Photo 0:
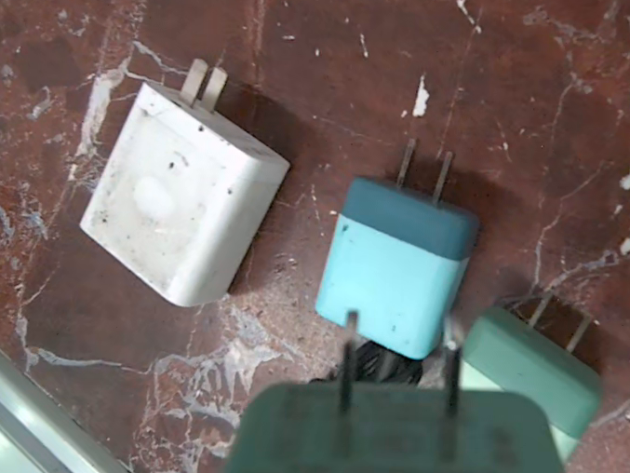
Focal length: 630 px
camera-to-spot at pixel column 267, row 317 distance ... 24.3 cm.
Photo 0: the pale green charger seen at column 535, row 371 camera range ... 17.6 cm.
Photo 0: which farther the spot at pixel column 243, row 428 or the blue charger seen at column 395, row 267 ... The blue charger seen at column 395, row 267.
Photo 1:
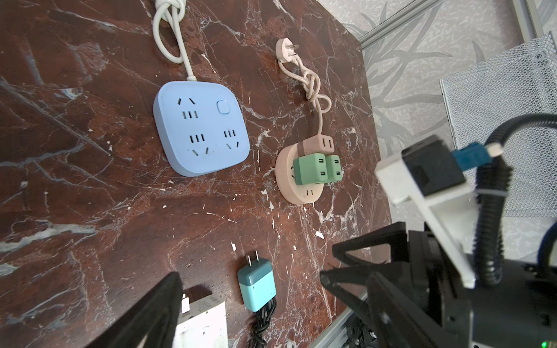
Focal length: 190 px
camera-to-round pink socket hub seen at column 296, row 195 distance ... 31.4 cm.
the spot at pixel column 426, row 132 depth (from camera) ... 62.4 cm.
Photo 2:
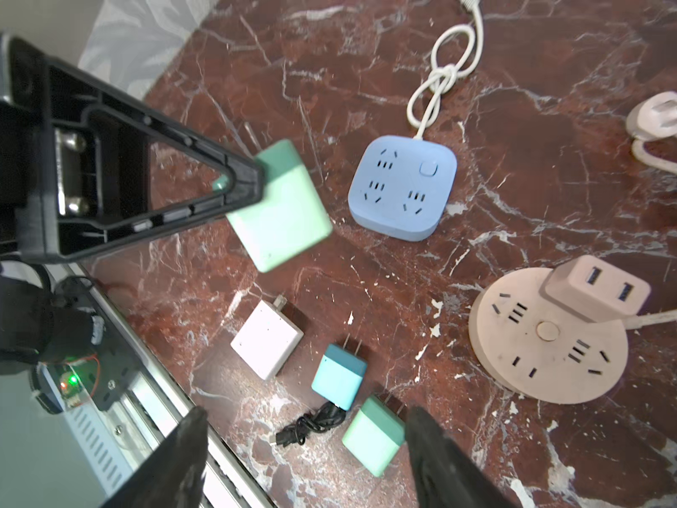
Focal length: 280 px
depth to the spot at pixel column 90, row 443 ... 31.3 cm.
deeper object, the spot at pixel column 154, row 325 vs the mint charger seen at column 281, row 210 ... The spot at pixel column 154, row 325.
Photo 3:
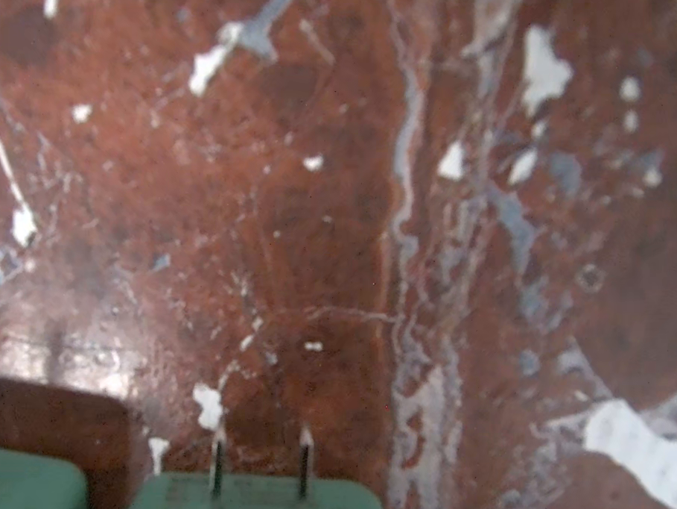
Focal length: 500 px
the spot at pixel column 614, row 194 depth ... 8.4 cm.
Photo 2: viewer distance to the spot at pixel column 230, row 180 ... 11.0 cm.
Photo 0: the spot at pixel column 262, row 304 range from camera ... 24.4 cm.
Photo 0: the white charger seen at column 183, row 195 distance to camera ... 22.0 cm.
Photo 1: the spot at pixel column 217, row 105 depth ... 23.8 cm.
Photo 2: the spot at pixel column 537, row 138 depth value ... 33.4 cm.
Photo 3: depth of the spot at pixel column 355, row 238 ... 8.0 cm.
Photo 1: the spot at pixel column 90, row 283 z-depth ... 16.6 cm.
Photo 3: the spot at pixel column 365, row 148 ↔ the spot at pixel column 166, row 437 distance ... 5.5 cm.
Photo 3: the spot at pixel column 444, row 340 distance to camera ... 8.5 cm.
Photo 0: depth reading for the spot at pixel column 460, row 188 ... 21.1 cm.
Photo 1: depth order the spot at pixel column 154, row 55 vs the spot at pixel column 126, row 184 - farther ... The spot at pixel column 154, row 55.
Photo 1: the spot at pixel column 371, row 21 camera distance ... 67.5 cm.
